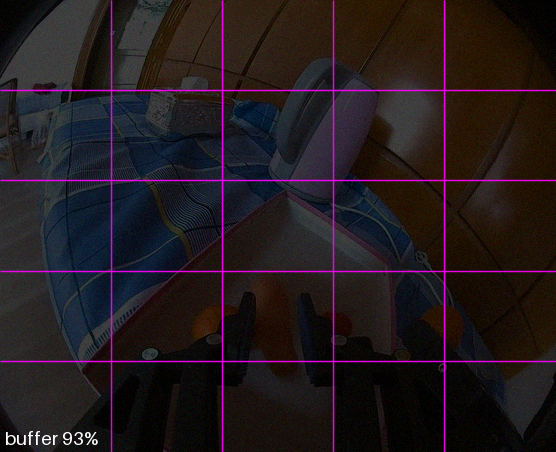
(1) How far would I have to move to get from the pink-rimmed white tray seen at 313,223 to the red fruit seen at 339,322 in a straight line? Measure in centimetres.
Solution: Approximately 15.9 cm.
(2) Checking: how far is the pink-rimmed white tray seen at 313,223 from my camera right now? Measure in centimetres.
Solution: Approximately 29.7 cm.
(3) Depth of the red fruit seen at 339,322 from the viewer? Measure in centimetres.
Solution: Approximately 17.1 cm.
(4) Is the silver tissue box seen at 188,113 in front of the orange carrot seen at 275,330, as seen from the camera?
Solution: No.
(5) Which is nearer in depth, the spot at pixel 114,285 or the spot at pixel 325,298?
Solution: The spot at pixel 114,285.
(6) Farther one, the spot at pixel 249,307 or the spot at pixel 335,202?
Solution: The spot at pixel 335,202.
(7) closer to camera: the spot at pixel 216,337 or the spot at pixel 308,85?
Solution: The spot at pixel 216,337.
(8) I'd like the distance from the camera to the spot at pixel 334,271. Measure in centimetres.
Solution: Approximately 25.7 cm.
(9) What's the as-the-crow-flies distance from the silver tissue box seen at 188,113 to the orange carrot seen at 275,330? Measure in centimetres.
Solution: Approximately 40.4 cm.
